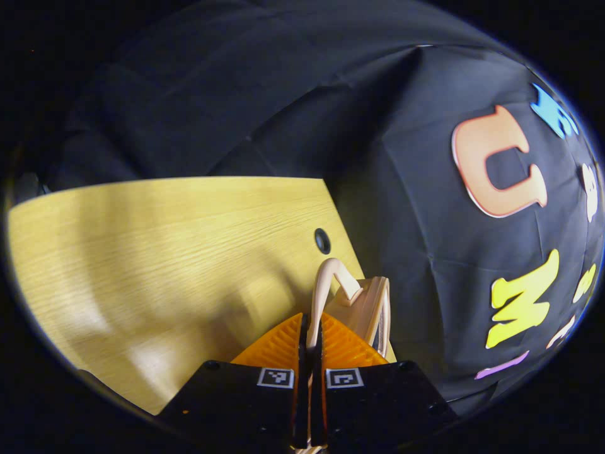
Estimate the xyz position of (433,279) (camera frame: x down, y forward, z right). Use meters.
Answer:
(0.138, 0.381, 0.303)

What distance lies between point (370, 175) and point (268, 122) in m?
0.31

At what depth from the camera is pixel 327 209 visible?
42.1cm

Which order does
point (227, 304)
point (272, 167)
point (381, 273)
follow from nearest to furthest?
point (227, 304) → point (381, 273) → point (272, 167)

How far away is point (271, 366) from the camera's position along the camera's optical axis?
7.1 cm

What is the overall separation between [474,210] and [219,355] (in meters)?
0.51

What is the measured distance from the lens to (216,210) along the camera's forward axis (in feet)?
0.61

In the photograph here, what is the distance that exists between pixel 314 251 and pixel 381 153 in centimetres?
27.8

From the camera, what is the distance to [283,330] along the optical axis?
0.11 meters

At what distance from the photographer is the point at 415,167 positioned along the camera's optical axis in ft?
1.17

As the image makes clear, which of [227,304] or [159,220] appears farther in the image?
[227,304]

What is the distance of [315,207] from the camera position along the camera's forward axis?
0.38 m

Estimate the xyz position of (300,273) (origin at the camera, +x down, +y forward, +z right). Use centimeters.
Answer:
(7.1, 26.3, -0.3)

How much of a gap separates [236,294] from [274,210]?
0.14m

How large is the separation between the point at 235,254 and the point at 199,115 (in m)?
0.39

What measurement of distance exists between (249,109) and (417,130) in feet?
1.21

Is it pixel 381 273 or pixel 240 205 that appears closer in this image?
pixel 240 205

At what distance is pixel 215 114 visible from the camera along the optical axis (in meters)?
0.35

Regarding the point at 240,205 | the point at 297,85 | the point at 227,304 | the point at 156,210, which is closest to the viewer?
the point at 156,210

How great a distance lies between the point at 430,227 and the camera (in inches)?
14.58

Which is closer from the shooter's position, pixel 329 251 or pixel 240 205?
pixel 240 205

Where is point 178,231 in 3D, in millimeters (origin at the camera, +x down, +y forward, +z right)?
(4, 144, -104)

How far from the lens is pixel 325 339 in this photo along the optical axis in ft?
0.33
